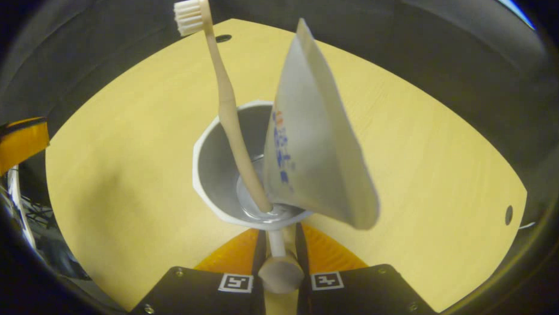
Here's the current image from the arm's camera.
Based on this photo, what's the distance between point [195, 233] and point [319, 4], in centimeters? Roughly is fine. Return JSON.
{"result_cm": 62}
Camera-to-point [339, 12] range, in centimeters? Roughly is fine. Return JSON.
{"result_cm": 34}
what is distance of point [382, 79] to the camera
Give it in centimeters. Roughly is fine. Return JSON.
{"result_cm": 34}
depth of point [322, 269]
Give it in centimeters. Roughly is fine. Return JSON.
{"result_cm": 8}
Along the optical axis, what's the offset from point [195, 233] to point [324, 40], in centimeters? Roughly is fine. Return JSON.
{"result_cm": 23}
